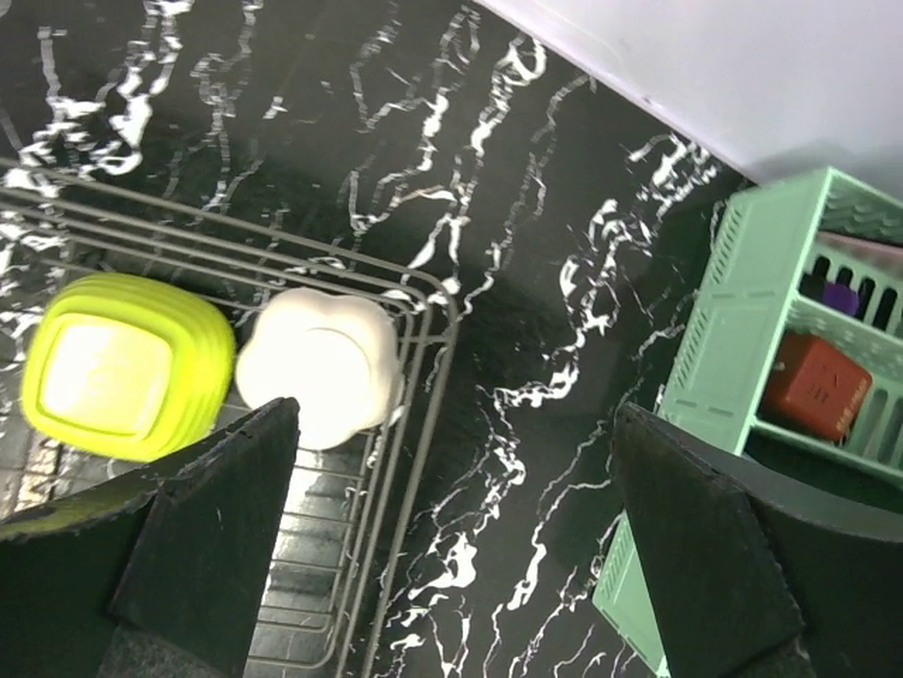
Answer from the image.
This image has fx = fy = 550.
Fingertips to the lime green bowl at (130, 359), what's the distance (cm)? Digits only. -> 20.7
